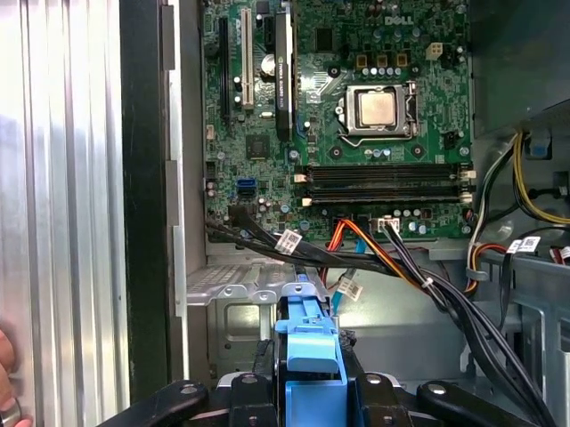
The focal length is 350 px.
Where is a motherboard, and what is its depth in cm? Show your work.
Location: (337, 98)
Opposite edges: (205, 120), (469, 120)
Size in pixels = 469 − 205 = 264 px
Actual size ≈ 24.5 cm
Distance from the camera = focal length × actual size / size in pixels = 350 × 24.5 / 264 = 32.5 cm
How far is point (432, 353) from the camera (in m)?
0.343
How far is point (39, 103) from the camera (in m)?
0.337
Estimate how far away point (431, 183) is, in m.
0.319
